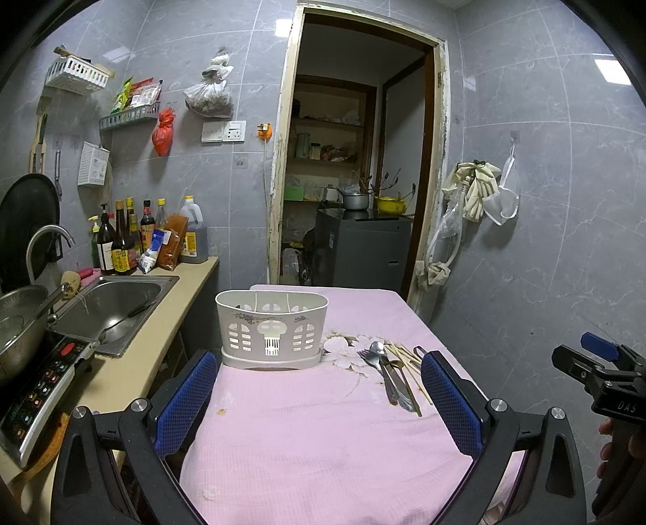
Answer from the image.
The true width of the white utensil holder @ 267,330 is 17 cm.
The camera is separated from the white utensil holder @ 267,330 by 38 cm.
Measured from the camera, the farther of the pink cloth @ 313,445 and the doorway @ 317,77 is the doorway.
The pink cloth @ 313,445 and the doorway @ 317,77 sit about 243 cm from each other.
